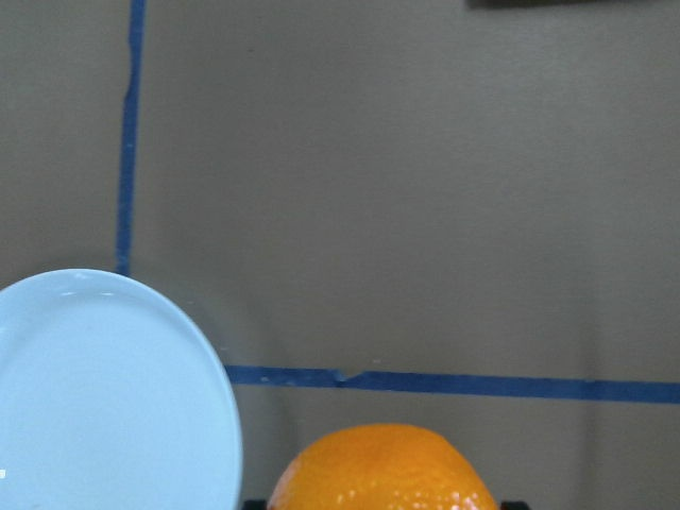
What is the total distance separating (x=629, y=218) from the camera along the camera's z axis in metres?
0.24

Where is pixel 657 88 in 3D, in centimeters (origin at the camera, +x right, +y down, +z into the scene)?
(16.2, -8.4, 25.0)

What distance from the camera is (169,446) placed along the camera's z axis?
26.5 centimetres

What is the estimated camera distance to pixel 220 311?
10.69 inches

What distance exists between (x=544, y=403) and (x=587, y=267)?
70 mm

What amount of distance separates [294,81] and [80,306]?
0.18 metres

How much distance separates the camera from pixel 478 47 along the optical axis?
0.878 feet

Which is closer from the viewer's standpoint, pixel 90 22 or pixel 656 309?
pixel 656 309

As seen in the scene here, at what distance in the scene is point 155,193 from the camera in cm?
28.7

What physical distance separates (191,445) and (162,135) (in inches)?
6.97

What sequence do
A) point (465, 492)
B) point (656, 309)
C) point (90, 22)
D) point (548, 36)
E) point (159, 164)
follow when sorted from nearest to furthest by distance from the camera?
point (465, 492) < point (656, 309) < point (548, 36) < point (159, 164) < point (90, 22)

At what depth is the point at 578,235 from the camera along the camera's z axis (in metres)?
0.25

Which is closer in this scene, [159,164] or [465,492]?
[465,492]

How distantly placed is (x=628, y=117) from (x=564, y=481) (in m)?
0.18

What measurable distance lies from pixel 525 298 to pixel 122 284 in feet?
0.70

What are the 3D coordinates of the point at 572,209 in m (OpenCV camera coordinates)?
(0.117, -0.022, 0.249)

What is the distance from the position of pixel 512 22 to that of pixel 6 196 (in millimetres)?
316

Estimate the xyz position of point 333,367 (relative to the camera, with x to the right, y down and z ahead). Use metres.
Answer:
(-0.004, 0.060, 0.259)

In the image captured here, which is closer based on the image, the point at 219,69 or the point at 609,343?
the point at 609,343

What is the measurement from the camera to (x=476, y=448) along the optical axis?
242 mm

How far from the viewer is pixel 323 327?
262 mm

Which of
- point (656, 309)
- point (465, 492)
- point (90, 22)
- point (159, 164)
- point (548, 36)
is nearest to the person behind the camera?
point (465, 492)

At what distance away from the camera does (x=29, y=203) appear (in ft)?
0.99
